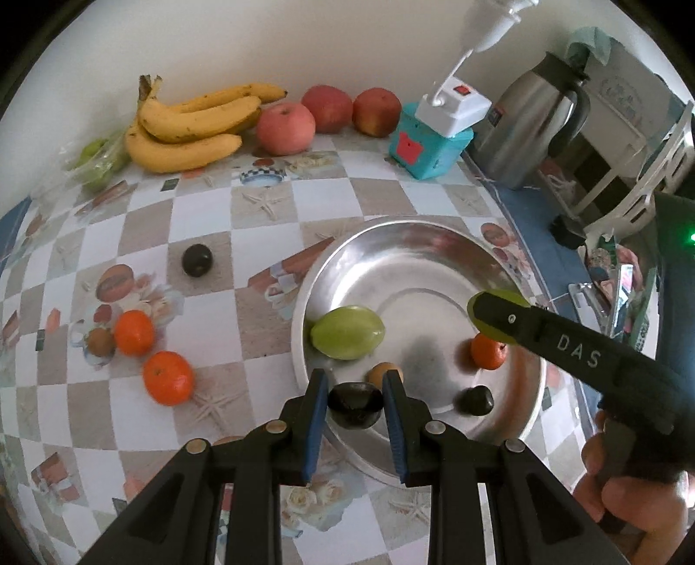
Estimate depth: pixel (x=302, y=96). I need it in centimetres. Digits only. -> 32.0
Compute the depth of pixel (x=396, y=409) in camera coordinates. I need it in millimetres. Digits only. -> 88
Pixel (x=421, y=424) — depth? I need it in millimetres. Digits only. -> 79
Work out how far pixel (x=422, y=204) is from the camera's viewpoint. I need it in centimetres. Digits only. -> 29.6
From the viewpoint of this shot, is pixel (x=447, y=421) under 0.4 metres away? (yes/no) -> yes
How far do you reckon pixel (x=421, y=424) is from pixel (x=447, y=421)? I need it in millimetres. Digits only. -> 147
